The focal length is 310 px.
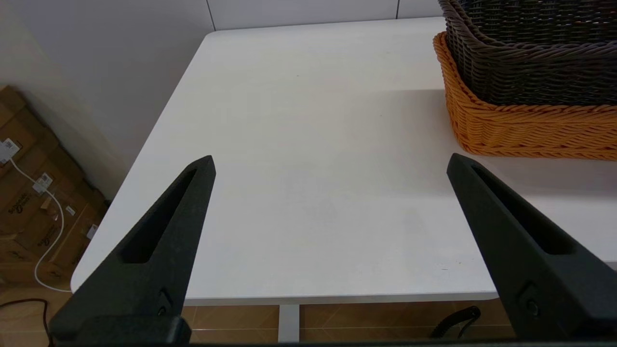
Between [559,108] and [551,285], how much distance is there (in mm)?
338

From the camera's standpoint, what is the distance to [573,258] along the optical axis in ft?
0.239

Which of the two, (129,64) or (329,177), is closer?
(329,177)

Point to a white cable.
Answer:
(62, 226)

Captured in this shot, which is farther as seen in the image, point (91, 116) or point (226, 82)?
point (91, 116)

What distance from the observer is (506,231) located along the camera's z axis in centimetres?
8.6

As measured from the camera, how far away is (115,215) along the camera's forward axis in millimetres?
349

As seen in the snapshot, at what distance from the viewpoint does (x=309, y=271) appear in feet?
0.965

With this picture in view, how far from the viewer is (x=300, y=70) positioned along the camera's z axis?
0.553 meters

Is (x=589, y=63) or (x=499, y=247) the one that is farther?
(x=589, y=63)

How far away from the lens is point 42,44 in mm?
759

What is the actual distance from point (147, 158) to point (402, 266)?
344mm

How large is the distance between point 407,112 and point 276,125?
0.630 feet

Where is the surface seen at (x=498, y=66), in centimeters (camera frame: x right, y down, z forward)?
(18.3, -10.9, 30.4)

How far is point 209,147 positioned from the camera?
0.422 metres

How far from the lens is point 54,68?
809mm

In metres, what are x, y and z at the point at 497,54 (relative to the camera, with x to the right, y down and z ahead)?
(0.176, -0.118, 0.295)

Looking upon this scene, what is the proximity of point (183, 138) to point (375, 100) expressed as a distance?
11.43 inches
